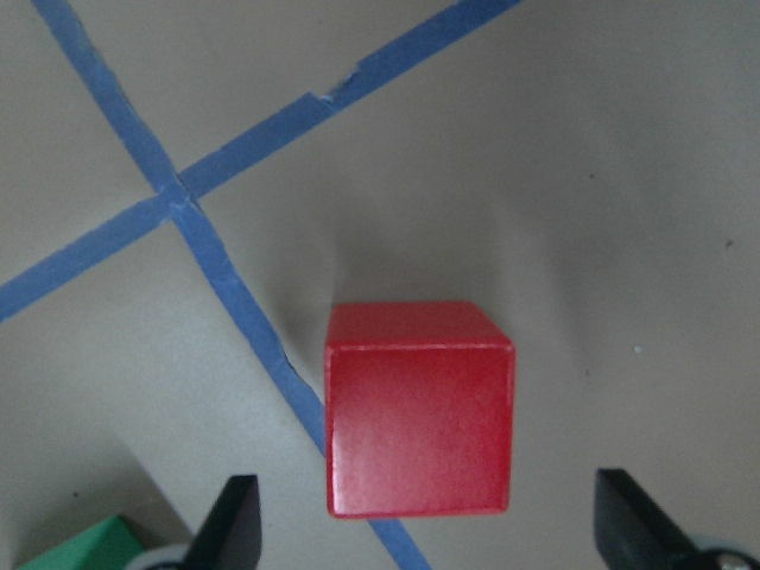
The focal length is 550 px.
Prompt: Which way should the green block at column 107, row 545 slide to get closer to the centre of the photo, right or left?
Response: Right

Prompt: Slicing the image top to bottom at a point between the red block at column 420, row 373 and the green block at column 107, row 545, would the green block at column 107, row 545 be in the right or left half?
Response: Left

